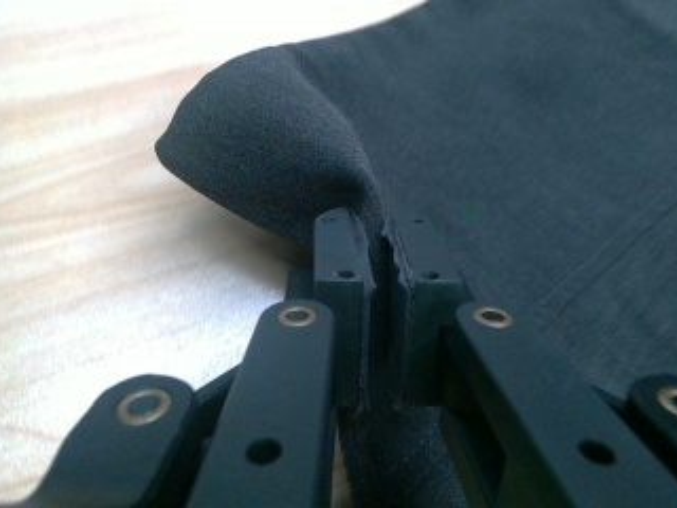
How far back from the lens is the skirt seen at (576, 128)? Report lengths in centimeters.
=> 18.6 centimeters, roughly.
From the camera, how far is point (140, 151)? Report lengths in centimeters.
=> The camera is 15.4 centimeters from point (140, 151).
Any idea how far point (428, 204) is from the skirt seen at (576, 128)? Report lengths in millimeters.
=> I'd say 79 millimeters.
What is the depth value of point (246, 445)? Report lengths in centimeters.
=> Maybe 5.1 centimeters.
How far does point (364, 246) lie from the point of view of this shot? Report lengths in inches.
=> It's roughly 3.8 inches from the lens.
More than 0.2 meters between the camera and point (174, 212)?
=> No.
